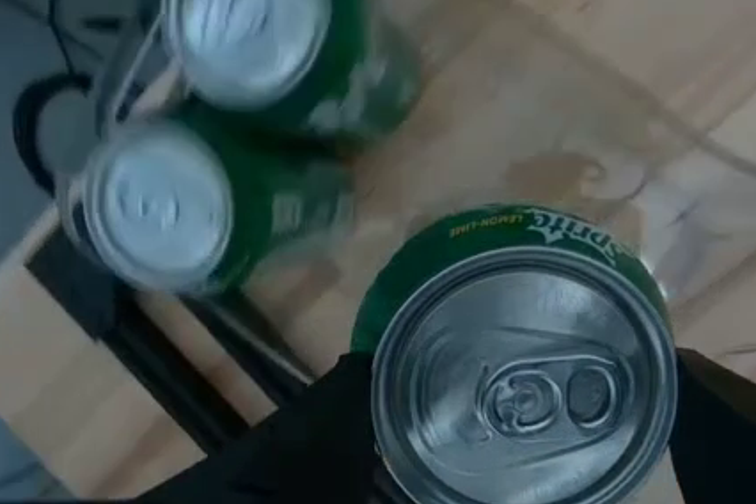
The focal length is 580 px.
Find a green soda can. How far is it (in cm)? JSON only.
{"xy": [206, 206], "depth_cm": 19.1}
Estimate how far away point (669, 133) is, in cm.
28.4
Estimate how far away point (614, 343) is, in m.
0.099
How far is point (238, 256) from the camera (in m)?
0.195
